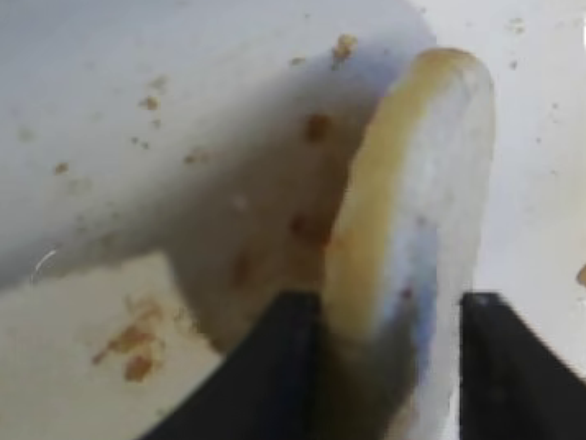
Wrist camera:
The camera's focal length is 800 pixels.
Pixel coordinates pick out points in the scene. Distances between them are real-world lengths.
d(point 32,283, point 197,138) = 1.4 inches.
point 286,184 rearward offset from point 25,296 = 0.9 inches.
lens-to-point 23,160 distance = 5.2 inches.
